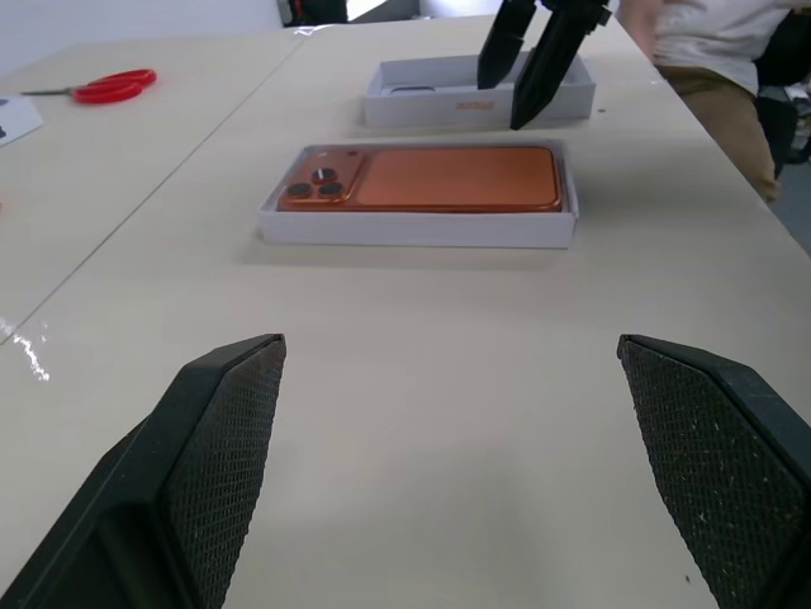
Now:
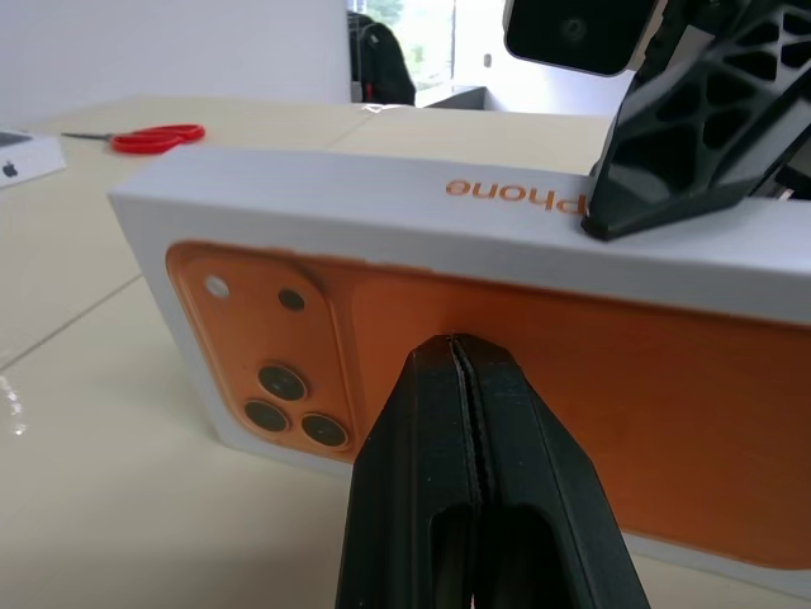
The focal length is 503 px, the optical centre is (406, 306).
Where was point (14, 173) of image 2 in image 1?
[3, 133]
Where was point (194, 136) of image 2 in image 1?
[148, 80]
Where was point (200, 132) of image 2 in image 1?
[153, 75]
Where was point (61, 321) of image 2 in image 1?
[104, 235]
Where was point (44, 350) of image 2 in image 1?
[102, 253]
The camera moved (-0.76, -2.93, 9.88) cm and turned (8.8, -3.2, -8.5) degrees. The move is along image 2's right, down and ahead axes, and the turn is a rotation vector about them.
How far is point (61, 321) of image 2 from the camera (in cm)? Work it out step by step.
Match in image 1: (104, 235)
Lens distortion: small
Corrected for the turn = (104, 235) rotated by (-8.8, 3.2, 8.5) degrees = (153, 274)
Disparity in x = 153 - 61 = 92 px
Pixels from centre = 153 - 406 = -253 px
Depth = (focal length × move right - pixels from centre × move ahead) / disparity = (503 × (-0.76) - (-253) × 9.88) / 92 = (-382.28 - (-2499.64)) / 92 = 2117.36 / 92 = 23.0 cm
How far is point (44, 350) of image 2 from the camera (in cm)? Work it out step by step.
Match in image 1: (102, 253)
Lens distortion: small
Corrected for the turn = (102, 253) rotated by (-8.8, 3.2, 8.5) degrees = (147, 290)
Disparity in x = 147 - 44 = 103 px
Pixels from centre = 147 - 406 = -259 px
Depth = (focal length × move right - pixels from centre × move ahead) / disparity = (503 × (-0.76) - (-259) × 9.88) / 103 = (-382.28 - (-2558.92)) / 103 = 2176.64 / 103 = 21.1 cm
